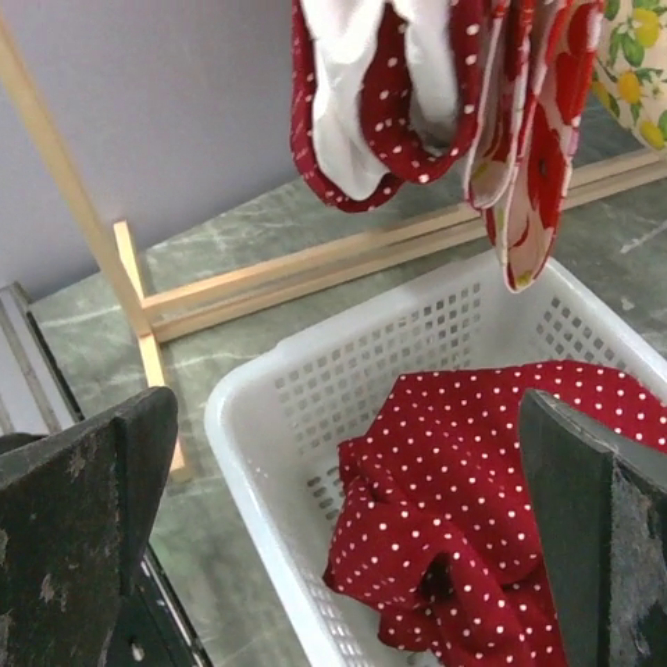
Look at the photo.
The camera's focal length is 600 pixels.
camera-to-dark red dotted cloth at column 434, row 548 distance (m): 0.293
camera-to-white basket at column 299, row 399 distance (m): 0.403
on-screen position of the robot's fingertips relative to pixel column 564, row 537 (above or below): above
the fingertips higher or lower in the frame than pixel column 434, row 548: higher
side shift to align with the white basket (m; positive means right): -0.042
